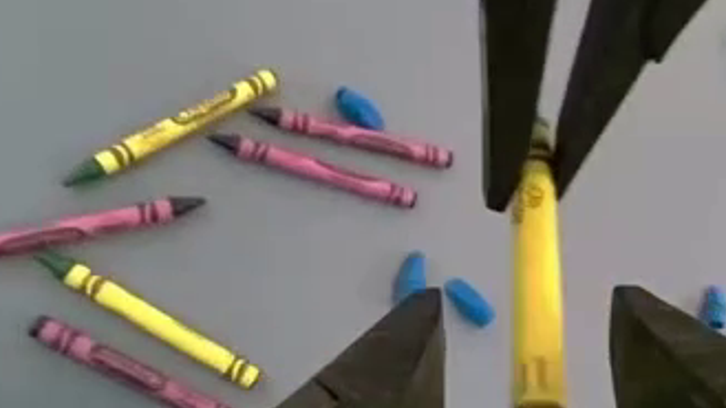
Input: Estimate the camera's range to the yellow crayon near column 532, row 336. (Unit: m) Roughly is fine.
Output: 0.11 m
